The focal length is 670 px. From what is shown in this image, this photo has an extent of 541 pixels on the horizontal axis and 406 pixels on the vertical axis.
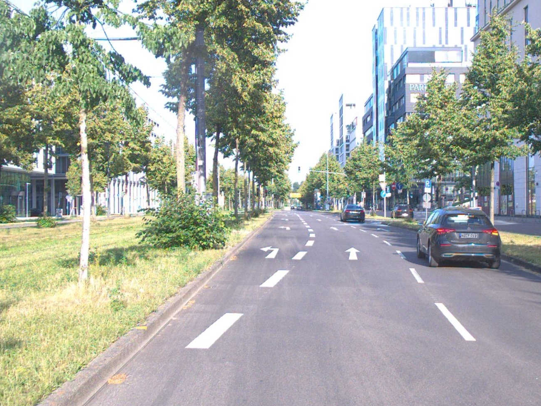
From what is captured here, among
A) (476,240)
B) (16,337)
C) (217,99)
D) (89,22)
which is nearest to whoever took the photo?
(16,337)

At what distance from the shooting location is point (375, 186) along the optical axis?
78.6 m

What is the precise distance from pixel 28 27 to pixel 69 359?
4866 millimetres

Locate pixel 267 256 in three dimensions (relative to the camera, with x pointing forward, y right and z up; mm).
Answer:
(19251, -94, -1455)

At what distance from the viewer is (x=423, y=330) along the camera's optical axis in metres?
8.32

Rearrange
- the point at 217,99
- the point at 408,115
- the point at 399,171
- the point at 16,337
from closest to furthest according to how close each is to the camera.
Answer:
1. the point at 16,337
2. the point at 217,99
3. the point at 408,115
4. the point at 399,171

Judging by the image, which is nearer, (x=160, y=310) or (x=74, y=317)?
(x=74, y=317)

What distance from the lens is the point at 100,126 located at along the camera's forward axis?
160 feet

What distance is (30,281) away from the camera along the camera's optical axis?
1277cm

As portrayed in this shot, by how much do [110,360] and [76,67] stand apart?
4.64m

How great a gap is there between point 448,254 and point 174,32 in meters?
9.22

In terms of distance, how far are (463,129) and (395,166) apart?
2071 centimetres

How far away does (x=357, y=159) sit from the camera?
257ft

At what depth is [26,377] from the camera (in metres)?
5.37

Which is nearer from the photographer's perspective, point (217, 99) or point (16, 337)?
point (16, 337)

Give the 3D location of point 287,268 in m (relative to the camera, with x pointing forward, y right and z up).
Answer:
(16.12, 0.40, -1.50)

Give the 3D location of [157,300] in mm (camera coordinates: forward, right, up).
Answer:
(9425, -1565, -1285)

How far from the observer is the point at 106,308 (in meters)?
8.62

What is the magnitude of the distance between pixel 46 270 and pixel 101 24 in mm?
6635

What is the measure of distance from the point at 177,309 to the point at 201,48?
561 inches

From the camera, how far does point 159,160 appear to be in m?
68.3

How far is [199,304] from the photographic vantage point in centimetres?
1044

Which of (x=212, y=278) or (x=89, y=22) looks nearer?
(x=89, y=22)
